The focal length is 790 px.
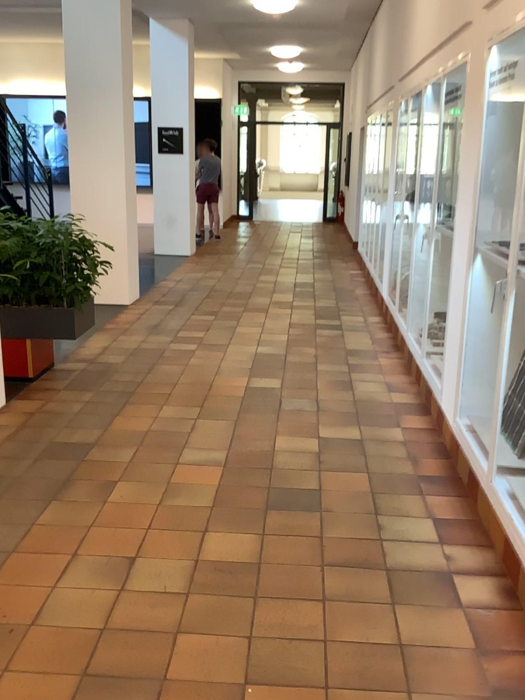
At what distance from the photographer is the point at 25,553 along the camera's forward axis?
315cm

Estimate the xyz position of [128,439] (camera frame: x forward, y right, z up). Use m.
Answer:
(4.38, -0.75, -0.50)

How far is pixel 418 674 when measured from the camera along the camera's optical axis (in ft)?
8.10

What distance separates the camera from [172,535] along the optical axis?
3.35m

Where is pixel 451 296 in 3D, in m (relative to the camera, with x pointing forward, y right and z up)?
(4.60, 1.11, 0.31)

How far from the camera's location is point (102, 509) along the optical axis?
3570 mm

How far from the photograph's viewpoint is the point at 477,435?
12.6 feet

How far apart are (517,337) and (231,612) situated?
5.30 feet

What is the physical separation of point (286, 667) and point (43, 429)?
2478 millimetres

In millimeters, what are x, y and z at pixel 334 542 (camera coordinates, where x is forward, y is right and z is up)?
(3314, 303, -814)

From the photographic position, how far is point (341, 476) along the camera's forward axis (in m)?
3.99

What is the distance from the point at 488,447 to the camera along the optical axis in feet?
11.9

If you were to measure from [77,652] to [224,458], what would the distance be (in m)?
1.73

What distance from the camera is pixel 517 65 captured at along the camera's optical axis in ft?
13.0

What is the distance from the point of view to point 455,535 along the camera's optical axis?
3.39 meters
